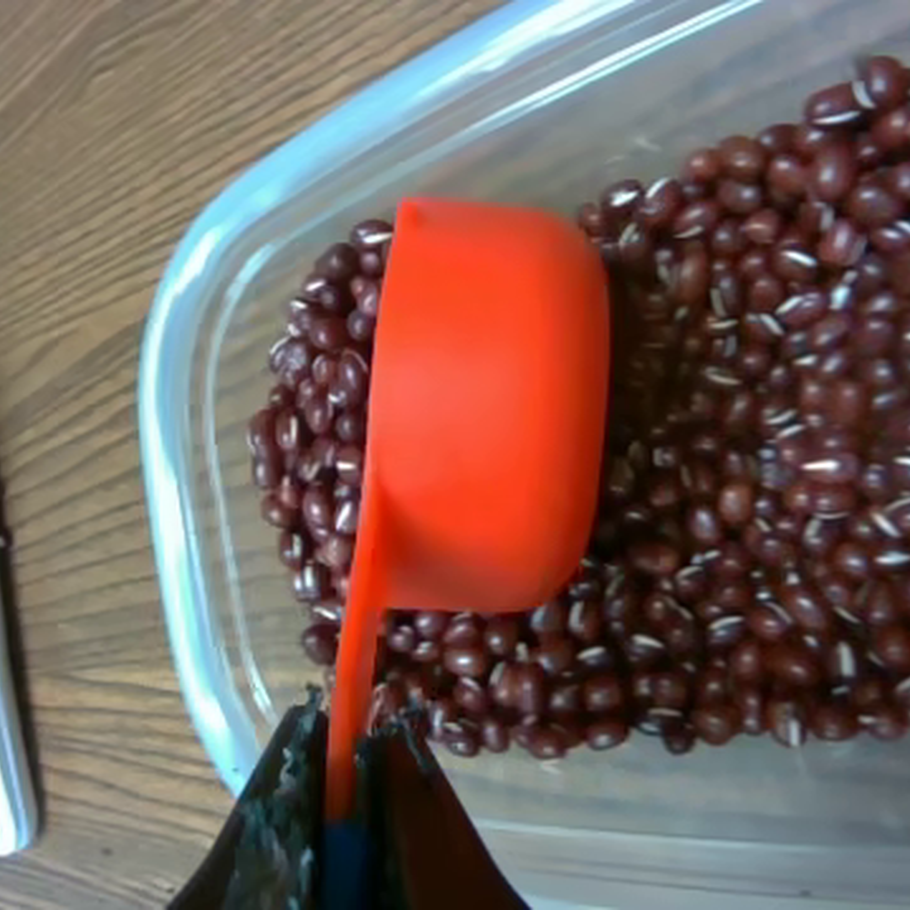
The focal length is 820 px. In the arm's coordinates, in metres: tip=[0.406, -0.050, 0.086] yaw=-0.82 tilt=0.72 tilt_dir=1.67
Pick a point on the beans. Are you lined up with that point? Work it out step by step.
Beans: at (883, 456)
Where the gripper would land, going straight down: (560, 651)
Error right in the picture ~ 0.047 m
Error up in the picture ~ 0.034 m
Picture right, in the arm's axes = (cos(yaw), sin(yaw)) = (cos(-0.82), sin(-0.82)) = (0.682, -0.731)
Picture up, in the arm's axes = (-sin(yaw), cos(yaw)) = (0.731, 0.682)
Move = error right * picture right + error up * picture up = 0.047 * (0.682, -0.731) + 0.034 * (0.731, 0.682) = (0.057, -0.011) m
New position = tip + move = (0.406, -0.050) + (0.057, -0.011) = (0.463, -0.061) m
Distance to move = sqrt(0.057**2 + (-0.011)**2) = 0.058 m
Lined up (within 0.02 m)? 0.058 >= 0.02, so no
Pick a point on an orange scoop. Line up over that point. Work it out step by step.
Orange scoop: at (491, 408)
Where the gripper would land, going straight down: (560, 651)
Error right in the picture ~ 0.009 m (as if seen from straight overhead; perspective puts the point's pixel left of the landing spot)
Error up in the picture ~ 0.040 m
Picture right, in the arm's axes = (cos(yaw), sin(yaw)) = (cos(-0.82), sin(-0.82)) = (0.682, -0.731)
Picture up, in the arm's axes = (-sin(yaw), cos(yaw)) = (0.731, 0.682)
Move = error right * picture right + error up * picture up = 0.009 * (0.682, -0.731) + 0.040 * (0.731, 0.682) = (0.035, 0.021) m
New position = tip + move = (0.406, -0.050) + (0.035, 0.021) = (0.441, -0.029) m
Distance to move = sqrt(0.035**2 + 0.021**2) = 0.041 m
Lined up before moving (within 0.02 m)? 0.041 >= 0.02, so no
